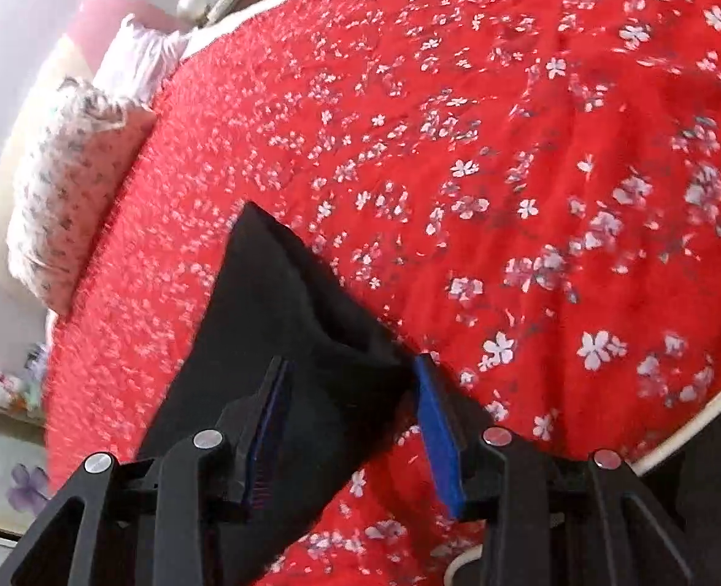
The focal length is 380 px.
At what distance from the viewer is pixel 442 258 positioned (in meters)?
0.13

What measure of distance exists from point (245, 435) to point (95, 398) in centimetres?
57.2

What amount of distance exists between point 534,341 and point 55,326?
1.62 m

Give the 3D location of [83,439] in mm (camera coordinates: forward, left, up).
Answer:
(494, 479, -265)

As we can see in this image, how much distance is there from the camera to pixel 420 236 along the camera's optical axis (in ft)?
0.48

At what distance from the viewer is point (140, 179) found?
2.324 feet

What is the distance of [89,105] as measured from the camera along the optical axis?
0.73m

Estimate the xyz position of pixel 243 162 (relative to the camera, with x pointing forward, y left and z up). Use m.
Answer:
(0.317, 0.105, 0.117)

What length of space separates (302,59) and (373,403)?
0.32m

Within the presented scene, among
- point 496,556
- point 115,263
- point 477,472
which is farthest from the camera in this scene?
point 115,263

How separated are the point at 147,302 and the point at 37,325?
1.83 meters

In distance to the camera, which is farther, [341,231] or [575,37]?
[341,231]

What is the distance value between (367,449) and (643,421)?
87 millimetres

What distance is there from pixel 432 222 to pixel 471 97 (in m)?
0.07

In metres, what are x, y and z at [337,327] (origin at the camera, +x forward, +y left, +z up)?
(0.139, 0.009, -0.013)

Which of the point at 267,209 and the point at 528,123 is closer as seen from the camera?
the point at 528,123

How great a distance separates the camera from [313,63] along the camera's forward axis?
0.946 feet

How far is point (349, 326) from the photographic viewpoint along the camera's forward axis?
13.9 centimetres

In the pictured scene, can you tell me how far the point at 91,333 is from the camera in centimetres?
62.0

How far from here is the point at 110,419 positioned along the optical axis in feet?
1.26

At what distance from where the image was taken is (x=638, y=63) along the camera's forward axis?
0.268 feet

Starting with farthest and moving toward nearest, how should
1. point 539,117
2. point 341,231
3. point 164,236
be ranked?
point 164,236 > point 341,231 > point 539,117

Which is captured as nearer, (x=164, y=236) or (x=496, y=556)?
(x=496, y=556)
